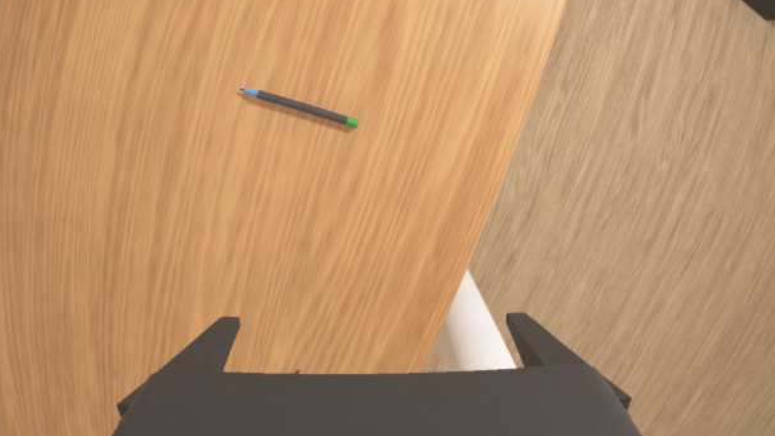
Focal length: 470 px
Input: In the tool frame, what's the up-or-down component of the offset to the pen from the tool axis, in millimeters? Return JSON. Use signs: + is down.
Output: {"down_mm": -55}
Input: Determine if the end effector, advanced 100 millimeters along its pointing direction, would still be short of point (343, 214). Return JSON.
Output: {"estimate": true}
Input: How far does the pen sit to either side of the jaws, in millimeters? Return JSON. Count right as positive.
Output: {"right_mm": -61}
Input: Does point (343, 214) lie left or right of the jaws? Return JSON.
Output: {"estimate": "left"}
